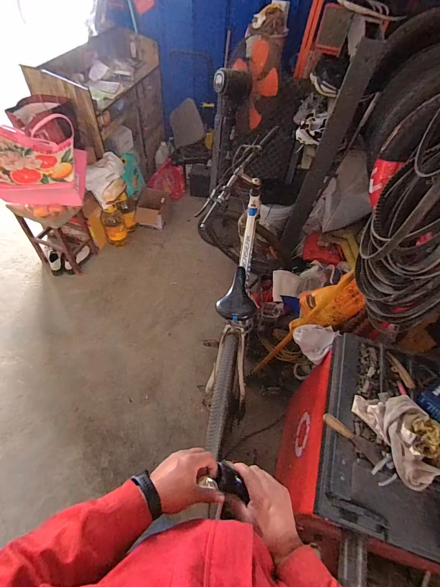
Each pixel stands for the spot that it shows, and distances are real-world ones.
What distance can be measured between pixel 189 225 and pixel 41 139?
1.017 meters

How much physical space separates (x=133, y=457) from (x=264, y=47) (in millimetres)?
2171

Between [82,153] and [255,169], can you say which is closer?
[82,153]

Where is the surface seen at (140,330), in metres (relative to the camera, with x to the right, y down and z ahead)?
(-0.486, 0.228, 1.820)

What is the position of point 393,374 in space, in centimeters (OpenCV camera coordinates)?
(53.8, 25.1, 92.4)

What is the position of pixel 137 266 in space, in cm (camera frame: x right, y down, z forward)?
(-57.0, -18.9, 206.9)

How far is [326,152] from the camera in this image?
57.41 inches

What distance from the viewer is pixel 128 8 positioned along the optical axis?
202.3cm

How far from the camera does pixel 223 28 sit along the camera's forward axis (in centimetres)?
199.7

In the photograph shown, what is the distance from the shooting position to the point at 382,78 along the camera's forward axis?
1.642m

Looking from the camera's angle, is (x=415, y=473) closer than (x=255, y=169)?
Yes

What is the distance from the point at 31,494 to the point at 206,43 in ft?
9.300

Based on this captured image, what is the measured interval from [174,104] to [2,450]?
2559mm

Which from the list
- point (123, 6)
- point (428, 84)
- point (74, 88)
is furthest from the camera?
point (123, 6)

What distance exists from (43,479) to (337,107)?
2.121 meters

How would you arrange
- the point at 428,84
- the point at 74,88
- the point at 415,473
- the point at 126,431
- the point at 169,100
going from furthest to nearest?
the point at 169,100
the point at 74,88
the point at 126,431
the point at 428,84
the point at 415,473

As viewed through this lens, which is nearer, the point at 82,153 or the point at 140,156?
the point at 82,153

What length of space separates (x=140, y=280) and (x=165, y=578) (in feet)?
5.870

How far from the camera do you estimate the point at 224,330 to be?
1.269 meters

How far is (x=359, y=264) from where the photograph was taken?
895mm

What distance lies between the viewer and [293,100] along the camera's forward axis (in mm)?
1845

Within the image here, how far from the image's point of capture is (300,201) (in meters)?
1.731

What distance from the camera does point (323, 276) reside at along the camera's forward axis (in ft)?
4.761
